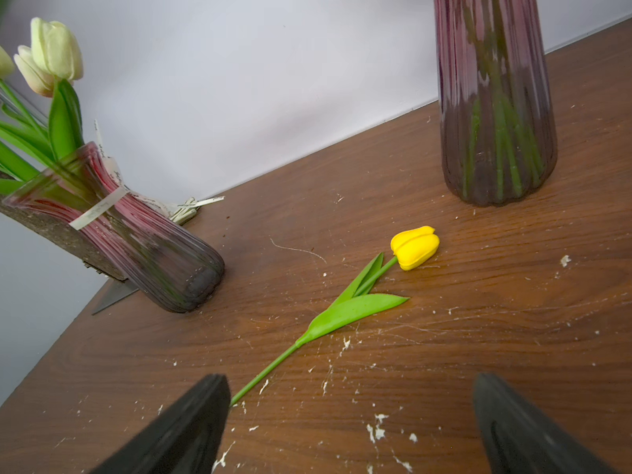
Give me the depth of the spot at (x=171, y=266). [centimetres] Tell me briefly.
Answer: I'd estimate 37.6 cm.
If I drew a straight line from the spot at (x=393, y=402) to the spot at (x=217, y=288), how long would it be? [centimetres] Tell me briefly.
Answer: Best guess: 31.1 cm.
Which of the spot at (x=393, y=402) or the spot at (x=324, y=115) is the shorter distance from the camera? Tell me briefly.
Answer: The spot at (x=393, y=402) is nearer the lens.
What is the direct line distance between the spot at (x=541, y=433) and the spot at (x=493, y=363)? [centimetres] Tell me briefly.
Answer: About 13.8 cm apart.
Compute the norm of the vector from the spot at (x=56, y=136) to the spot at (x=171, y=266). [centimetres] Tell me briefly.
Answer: 17.2 cm or so.
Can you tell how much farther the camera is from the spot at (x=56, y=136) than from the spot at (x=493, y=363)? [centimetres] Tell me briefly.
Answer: About 12.5 cm further away.
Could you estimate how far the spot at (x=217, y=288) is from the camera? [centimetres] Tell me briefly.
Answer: Somewhere near 42.1 cm.
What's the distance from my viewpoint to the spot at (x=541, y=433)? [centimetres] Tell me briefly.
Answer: I'd say 6.0 cm.
